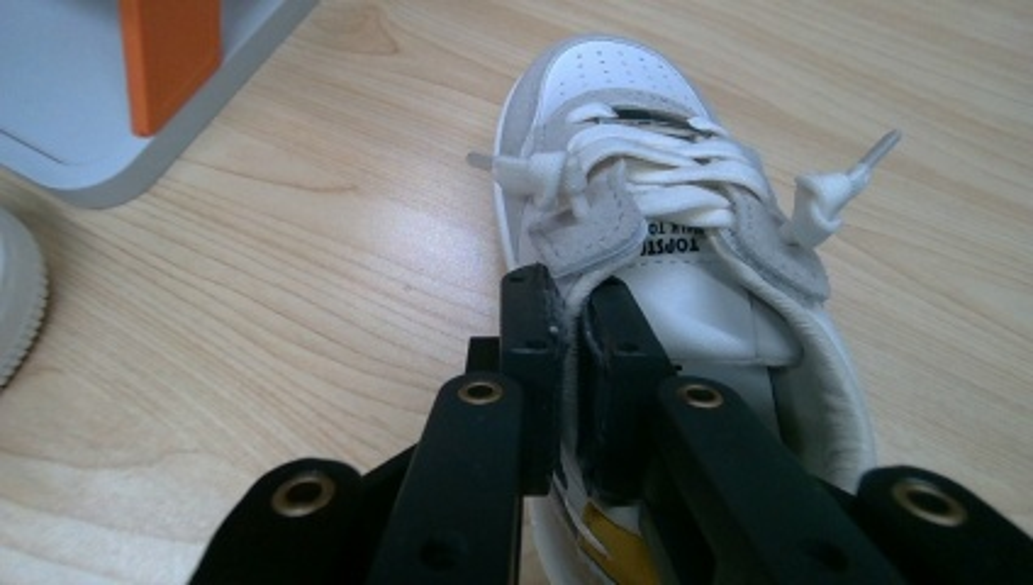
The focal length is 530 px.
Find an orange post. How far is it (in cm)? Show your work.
Pixel: (169, 28)
Edge pixels: (127, 68), (215, 68)
Span in pixels = 215 - 127 = 88 px
Actual span ≈ 2.7 cm
Depth = focal length · actual span / span in pixels = 530 · 2.7 / 88 = 16.3 cm
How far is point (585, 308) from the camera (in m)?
0.095
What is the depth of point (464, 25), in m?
0.213
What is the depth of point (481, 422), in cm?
6.6
